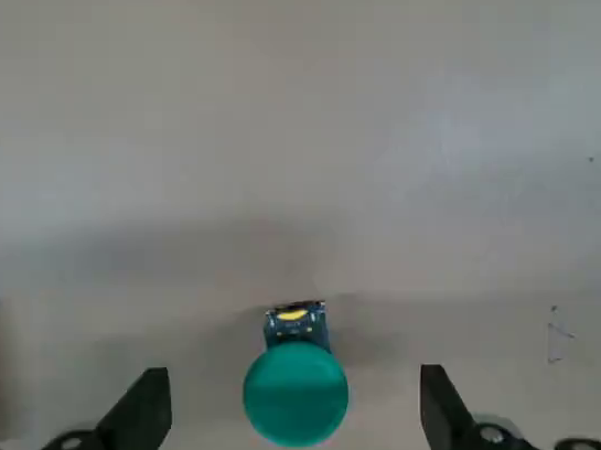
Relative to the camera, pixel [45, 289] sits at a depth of 23.3 cm.
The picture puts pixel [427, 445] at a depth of 22.9 cm.
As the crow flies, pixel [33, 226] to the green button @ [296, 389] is 16.8 cm.
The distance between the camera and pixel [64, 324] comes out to 23.4 cm.
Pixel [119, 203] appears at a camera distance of 22.9 cm.
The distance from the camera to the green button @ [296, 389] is 15.8 cm.
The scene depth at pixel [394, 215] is 22.2 cm.
